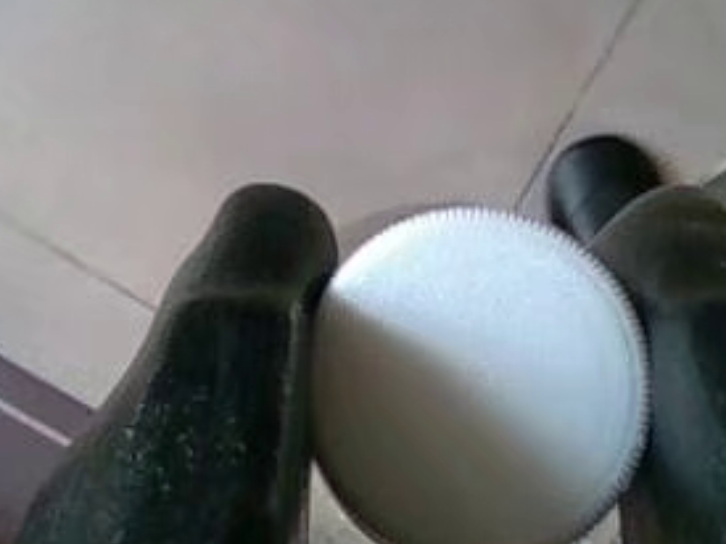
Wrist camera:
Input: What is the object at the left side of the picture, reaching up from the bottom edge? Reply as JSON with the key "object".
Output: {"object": "dark gripper finger"}
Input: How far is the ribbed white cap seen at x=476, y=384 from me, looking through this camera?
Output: The ribbed white cap seen at x=476, y=384 lies at roughly 8.1 cm from the camera.
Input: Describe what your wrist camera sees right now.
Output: A round white lid with a ribbed edge sits between two dark gripper fingers, partly in shadow. Behind it is a pale tiled floor with thin lines between the tiles, and a darker strip shows at the lower left.
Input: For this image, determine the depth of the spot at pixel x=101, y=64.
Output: The spot at pixel x=101, y=64 lies at roughly 63.6 cm from the camera.
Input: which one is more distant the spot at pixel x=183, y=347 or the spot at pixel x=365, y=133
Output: When the spot at pixel x=183, y=347 and the spot at pixel x=365, y=133 are compared by camera distance, the farther is the spot at pixel x=365, y=133.
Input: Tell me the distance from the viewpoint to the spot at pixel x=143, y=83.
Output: The spot at pixel x=143, y=83 has a depth from the camera of 63.3 cm.
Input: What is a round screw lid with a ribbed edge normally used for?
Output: It is used to close a container such as a jar or bottle.
